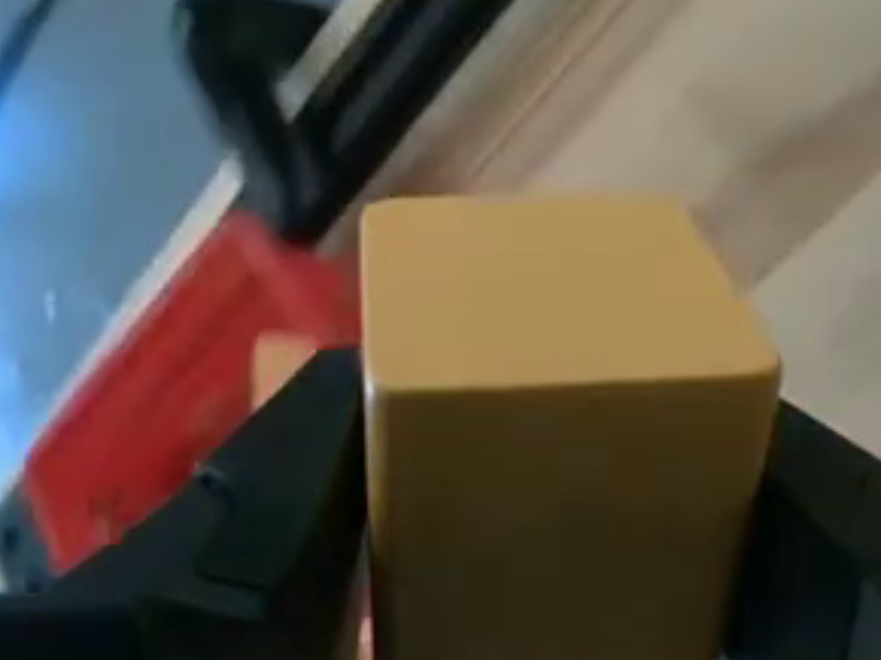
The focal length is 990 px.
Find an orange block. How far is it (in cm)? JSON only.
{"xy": [563, 424], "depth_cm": 7.2}
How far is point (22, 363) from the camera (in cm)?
183.7
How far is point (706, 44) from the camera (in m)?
0.221
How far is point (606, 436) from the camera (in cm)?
7.2
